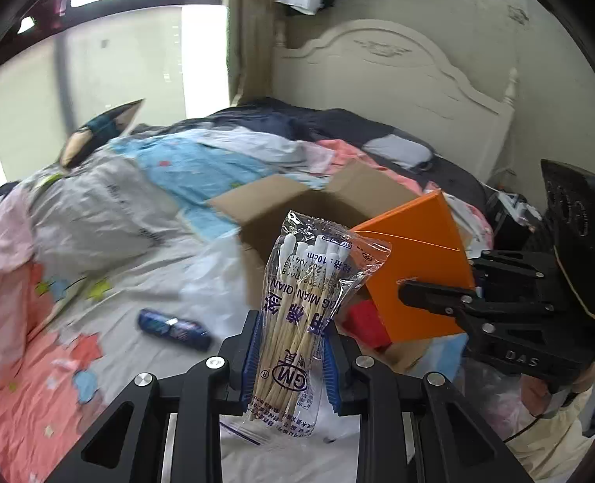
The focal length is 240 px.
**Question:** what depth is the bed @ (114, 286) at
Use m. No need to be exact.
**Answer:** 0.37 metres

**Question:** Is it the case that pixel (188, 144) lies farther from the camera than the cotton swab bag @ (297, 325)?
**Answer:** Yes

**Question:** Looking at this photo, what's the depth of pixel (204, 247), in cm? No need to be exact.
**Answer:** 48 centimetres

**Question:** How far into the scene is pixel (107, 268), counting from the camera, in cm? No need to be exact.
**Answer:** 38 centimetres

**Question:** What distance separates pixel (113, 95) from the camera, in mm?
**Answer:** 777 millimetres

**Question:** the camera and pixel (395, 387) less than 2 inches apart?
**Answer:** No

